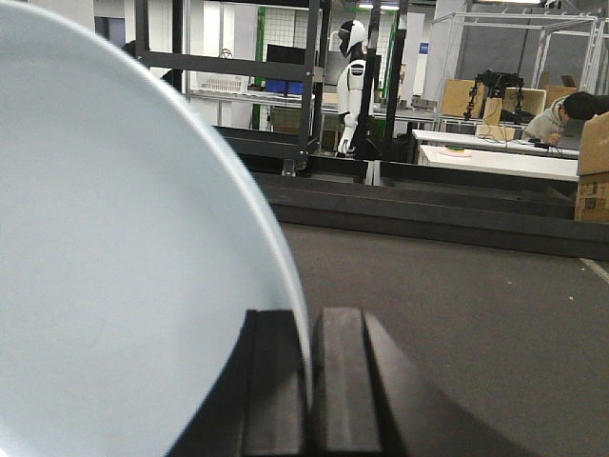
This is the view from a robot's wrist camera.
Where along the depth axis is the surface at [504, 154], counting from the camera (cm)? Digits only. 274.2
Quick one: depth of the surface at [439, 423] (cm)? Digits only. 6.8
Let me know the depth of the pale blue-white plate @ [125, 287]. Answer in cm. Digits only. 13.6
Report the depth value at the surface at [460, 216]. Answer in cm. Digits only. 101.8
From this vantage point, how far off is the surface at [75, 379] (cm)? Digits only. 14.0
